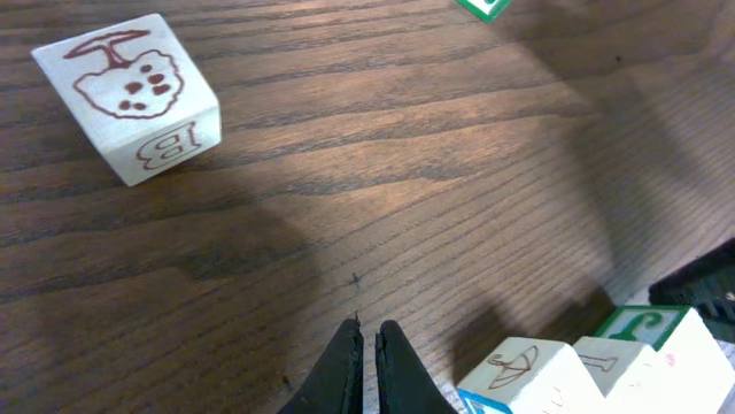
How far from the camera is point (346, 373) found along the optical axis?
66 millimetres

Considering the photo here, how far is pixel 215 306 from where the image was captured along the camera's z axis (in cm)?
11.2

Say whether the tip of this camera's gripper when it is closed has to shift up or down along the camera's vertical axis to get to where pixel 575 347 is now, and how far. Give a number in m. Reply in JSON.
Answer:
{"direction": "down", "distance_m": 0.022}

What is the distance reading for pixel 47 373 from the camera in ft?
0.311

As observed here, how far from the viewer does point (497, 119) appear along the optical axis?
0.169 metres

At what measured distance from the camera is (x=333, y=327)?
122 mm

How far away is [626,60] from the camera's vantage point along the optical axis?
0.708 feet

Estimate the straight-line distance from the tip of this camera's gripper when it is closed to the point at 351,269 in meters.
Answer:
0.036

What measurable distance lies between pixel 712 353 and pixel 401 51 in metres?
0.169

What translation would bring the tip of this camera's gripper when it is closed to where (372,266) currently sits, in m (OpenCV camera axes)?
(0.002, -0.013, 0.036)

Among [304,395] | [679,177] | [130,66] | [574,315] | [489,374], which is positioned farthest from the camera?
[679,177]

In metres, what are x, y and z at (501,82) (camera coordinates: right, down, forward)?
(0.062, -0.059, 0.176)

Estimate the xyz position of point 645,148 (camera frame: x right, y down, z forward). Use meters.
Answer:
(0.151, -0.032, 0.202)

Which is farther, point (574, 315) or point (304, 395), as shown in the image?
point (574, 315)

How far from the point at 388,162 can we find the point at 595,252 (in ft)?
0.351

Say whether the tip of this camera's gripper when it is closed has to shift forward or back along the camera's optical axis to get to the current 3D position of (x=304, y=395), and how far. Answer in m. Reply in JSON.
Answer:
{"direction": "back", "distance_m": 0.036}

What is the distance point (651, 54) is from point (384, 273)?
8.84 inches

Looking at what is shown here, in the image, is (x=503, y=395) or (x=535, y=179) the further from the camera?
(x=535, y=179)

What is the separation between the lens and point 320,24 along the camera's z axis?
149 millimetres

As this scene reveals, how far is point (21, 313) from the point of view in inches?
3.77

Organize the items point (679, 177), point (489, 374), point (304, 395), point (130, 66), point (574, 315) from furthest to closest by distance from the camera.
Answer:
point (679, 177) → point (574, 315) → point (489, 374) → point (130, 66) → point (304, 395)

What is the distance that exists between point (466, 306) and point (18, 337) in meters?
0.134

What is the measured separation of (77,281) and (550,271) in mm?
168

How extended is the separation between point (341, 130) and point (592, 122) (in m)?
0.136

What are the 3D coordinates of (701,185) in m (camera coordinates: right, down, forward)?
(0.190, -0.012, 0.212)

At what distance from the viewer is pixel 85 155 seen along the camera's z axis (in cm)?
10.9

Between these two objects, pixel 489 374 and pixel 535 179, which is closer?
pixel 489 374
